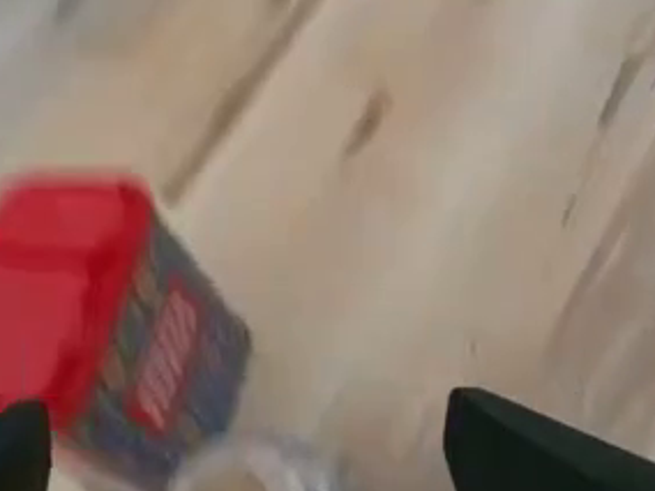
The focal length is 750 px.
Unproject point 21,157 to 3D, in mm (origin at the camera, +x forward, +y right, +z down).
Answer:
(314, -134, -39)

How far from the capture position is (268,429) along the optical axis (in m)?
0.22

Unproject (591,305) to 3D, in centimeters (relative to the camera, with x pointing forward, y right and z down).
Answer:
(21.8, 6.9, 1.7)

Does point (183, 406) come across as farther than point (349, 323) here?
No

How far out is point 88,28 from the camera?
34.9cm

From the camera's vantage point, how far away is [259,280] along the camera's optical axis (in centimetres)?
24.9

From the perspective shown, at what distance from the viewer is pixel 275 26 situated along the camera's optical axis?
12.33 inches

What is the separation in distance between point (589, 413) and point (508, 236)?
57mm

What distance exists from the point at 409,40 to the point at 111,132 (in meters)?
0.12

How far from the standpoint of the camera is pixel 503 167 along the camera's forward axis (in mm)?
249

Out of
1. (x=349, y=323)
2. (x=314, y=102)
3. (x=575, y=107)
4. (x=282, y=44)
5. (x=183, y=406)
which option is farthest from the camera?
(x=282, y=44)

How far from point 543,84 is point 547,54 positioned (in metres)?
0.01

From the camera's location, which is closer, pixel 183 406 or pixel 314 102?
pixel 183 406

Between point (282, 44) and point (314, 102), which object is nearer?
point (314, 102)

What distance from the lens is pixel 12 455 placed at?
8.4 centimetres

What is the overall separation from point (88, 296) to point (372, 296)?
102 mm

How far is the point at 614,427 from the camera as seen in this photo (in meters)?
0.20

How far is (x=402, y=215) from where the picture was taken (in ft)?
0.81

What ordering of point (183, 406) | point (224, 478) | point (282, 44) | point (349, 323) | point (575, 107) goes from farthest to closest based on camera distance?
point (282, 44) > point (575, 107) > point (349, 323) > point (183, 406) > point (224, 478)

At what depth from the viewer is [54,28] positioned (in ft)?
1.18

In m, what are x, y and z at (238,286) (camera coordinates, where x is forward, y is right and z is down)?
(0.250, -0.030, 0.014)

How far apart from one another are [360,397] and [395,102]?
109 millimetres

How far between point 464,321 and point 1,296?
0.423ft
